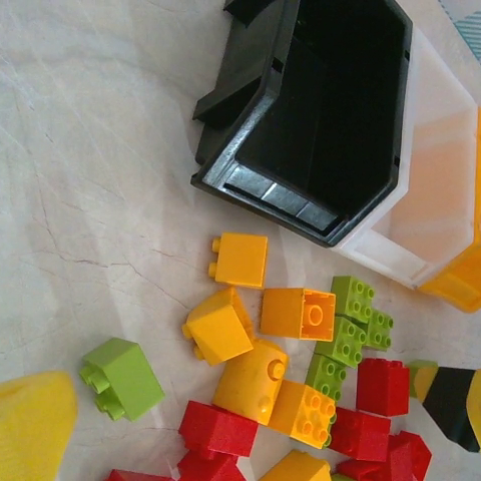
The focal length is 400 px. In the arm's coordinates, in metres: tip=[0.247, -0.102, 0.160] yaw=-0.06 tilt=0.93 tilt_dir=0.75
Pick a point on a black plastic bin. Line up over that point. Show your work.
Black plastic bin: pixel (301, 115)
Where the gripper would land: (75, 347)
Offset right in the image ≈ 0.156 m
Offset up in the image ≈ 0.174 m
Image right, in the arm's axes = (cos(yaw), sin(yaw)) = (cos(-0.06), sin(-0.06)) = (0.998, -0.060)
Image up, in the arm's axes = (-sin(yaw), cos(yaw)) = (0.060, 0.998)
Move = offset right · image right + offset up · image up = 0.156 · (0.998, -0.060) + 0.174 · (0.060, 0.998) = (0.166, 0.164) m
New position = tip + move = (0.247, -0.102) + (0.166, 0.164) = (0.413, 0.062) m
Distance to move = √(0.166² + 0.164²) = 0.233 m
Lined up before the move (within 0.02 m)? 0.233 ≥ 0.02, so no
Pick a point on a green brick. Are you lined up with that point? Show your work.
Green brick: pixel (120, 376)
Where the gripper would land: (75, 347)
Offset right in the image ≈ 0.011 m
Offset up in the image ≈ -0.011 m
Image right, in the arm's axes = (cos(yaw), sin(yaw)) = (cos(-0.06), sin(-0.06)) = (0.998, -0.060)
Image up, in the arm's axes = (-sin(yaw), cos(yaw)) = (0.060, 0.998)
Move = offset right · image right + offset up · image up = 0.011 · (0.998, -0.060) + (-0.011) · (0.060, 0.998) = (0.010, -0.012) m
New position = tip + move = (0.247, -0.102) + (0.010, -0.012) = (0.257, -0.114) m
Distance to move = √(0.010² + (-0.012)²) = 0.016 m
Lined up (within 0.02 m)? 0.016 < 0.02, so yes
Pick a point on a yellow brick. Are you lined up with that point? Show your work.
Yellow brick: pixel (299, 313)
Where the gripper would land: (75, 347)
Offset right in the image ≈ 0.117 m
Offset up in the image ≈ 0.017 m
Image right, in the arm's axes = (cos(yaw), sin(yaw)) = (cos(-0.06), sin(-0.06)) = (0.998, -0.060)
Image up, in the arm's axes = (-sin(yaw), cos(yaw)) = (0.060, 0.998)
Move = offset right · image right + offset up · image up = 0.117 · (0.998, -0.060) + 0.017 · (0.060, 0.998) = (0.118, 0.010) m
New position = tip + move = (0.247, -0.102) + (0.118, 0.010) = (0.365, -0.092) m
Distance to move = √(0.118² + 0.010²) = 0.118 m
Lined up (within 0.02 m)? 0.118 ≥ 0.02, so no
